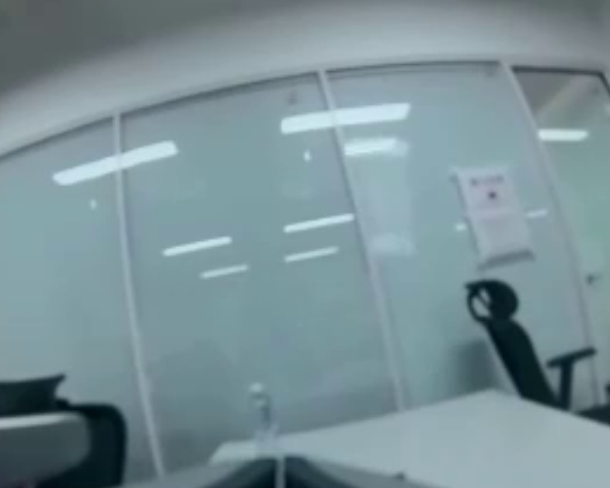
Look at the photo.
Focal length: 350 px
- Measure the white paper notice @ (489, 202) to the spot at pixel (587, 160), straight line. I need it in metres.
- approximately 0.79 m
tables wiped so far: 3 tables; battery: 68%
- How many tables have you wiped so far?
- I have wiped 3 tables so far.
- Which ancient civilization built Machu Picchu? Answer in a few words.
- The Inca.
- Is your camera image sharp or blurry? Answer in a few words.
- Somewhat blurry.
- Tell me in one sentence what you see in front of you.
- I see an office space with a white table, black chairs and a frosted glass partition that reflects the ceiling lights.
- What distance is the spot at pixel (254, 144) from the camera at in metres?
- approximately 1.65 m
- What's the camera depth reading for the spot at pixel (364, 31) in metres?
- approximately 1.86 m
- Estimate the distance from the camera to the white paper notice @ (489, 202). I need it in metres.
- approximately 1.60 m
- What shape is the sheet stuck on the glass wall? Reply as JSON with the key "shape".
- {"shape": "rectangle"}
